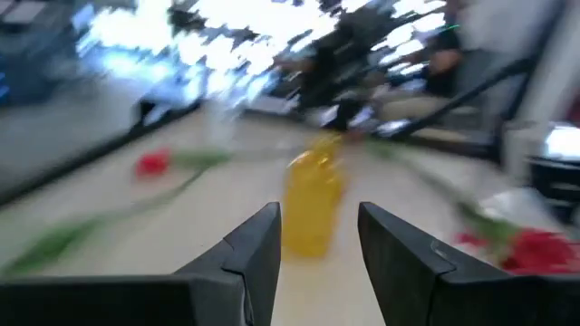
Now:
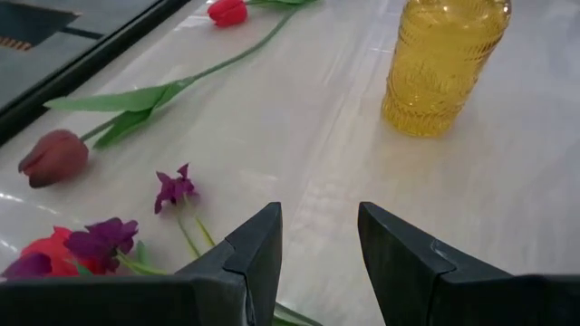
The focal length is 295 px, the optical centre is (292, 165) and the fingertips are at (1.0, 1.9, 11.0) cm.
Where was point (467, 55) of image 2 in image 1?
[328, 200]
